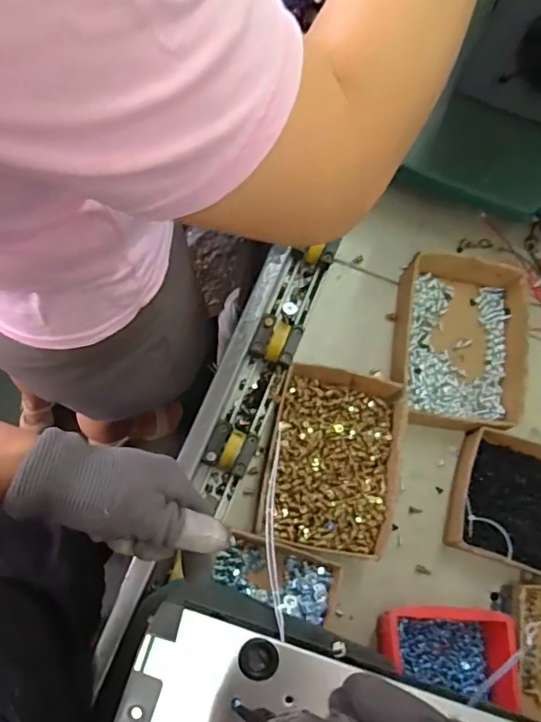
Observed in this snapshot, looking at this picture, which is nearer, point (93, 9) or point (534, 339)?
point (93, 9)

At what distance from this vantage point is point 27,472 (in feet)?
0.871

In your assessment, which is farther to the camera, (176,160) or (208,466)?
(208,466)

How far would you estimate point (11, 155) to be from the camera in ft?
0.685

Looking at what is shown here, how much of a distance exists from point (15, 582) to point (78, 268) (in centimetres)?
25.0

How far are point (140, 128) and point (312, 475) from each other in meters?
0.473

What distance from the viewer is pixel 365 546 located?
1.943ft

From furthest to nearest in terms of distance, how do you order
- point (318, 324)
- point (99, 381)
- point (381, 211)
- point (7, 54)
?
point (381, 211) > point (318, 324) > point (99, 381) > point (7, 54)

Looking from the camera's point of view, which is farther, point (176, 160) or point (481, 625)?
point (481, 625)

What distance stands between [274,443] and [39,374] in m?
0.277

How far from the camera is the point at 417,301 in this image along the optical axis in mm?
751

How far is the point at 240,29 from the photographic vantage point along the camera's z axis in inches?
9.09

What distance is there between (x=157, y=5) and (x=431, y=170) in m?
0.591

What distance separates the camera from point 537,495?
669 millimetres

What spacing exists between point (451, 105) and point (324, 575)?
627 mm

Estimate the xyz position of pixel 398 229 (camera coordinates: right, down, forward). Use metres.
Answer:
(0.172, -0.173, 0.808)

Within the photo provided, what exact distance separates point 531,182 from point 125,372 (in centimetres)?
57.0

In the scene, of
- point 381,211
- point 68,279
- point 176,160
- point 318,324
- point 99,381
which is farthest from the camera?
point 381,211

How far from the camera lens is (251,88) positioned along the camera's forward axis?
241 millimetres

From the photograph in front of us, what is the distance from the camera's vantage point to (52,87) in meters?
0.195

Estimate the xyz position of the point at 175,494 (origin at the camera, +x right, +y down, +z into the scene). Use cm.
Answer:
(-5.9, 8.3, 30.5)

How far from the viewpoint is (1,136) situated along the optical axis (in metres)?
0.202

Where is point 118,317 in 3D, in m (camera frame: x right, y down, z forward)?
(-0.145, -0.038, 0.489)
